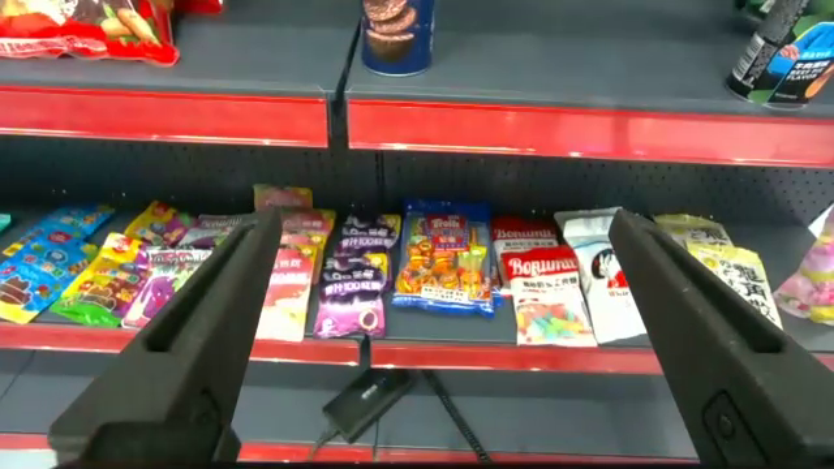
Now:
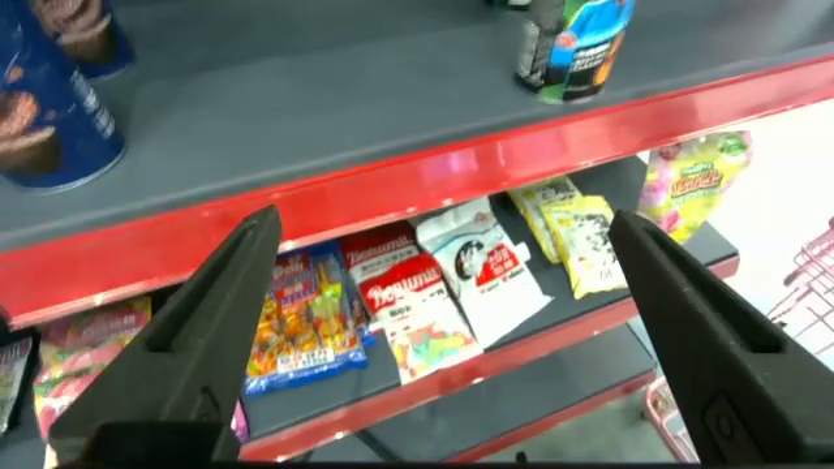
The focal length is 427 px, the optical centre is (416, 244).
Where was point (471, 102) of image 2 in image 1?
[684, 90]
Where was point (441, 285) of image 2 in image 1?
[575, 275]
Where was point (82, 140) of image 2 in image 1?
[421, 47]
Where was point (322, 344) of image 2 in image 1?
[461, 288]
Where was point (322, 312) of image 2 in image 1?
[466, 264]
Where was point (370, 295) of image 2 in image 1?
[510, 263]
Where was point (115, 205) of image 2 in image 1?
[428, 90]
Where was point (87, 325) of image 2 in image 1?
[288, 217]
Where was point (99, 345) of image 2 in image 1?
[294, 233]
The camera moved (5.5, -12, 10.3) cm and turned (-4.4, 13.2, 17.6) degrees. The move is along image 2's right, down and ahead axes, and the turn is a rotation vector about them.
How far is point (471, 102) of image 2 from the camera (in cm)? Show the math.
Match in image 1: (684, 90)
Lens distortion: small
With the camera's turn undone = (684, 90) rotated by (4.4, -13.2, -17.6) degrees = (513, 13)
Shift in y = 13 - 102 = -89 px
Pixels from centre = 13 - 244 = -231 px
Depth = (focal length · move down - pixels from centre · move ahead) / shift = (427 · (-12) - (-231) · 10.3) / (-89) = (-5124 - (-2379.3)) / (-89) = -2744.7 / (-89) = 30.8 cm
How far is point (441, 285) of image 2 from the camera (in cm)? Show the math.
Match in image 1: (575, 275)
Lens distortion: small
With the camera's turn undone = (575, 275) rotated by (4.4, -13.2, -17.6) degrees = (469, 209)
Shift in y = 209 - 285 = -76 px
Pixels from centre = 209 - 244 = -35 px
Depth = (focal length · move down - pixels from centre · move ahead) / shift = (427 · (-12) - (-35) · 10.3) / (-76) = (-5124 - (-360.5)) / (-76) = -4763.5 / (-76) = 62.7 cm
